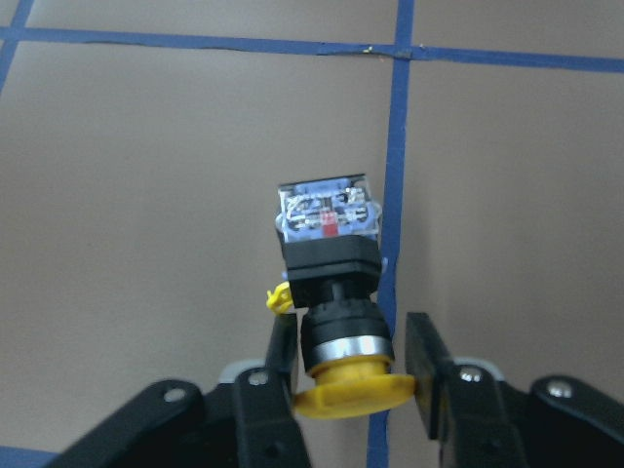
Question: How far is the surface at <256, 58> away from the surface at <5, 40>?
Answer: approximately 16.0 cm

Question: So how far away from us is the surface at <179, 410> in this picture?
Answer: approximately 10.2 cm

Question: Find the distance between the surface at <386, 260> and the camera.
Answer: approximately 22.4 cm

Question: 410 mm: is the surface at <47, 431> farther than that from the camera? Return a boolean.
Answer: false

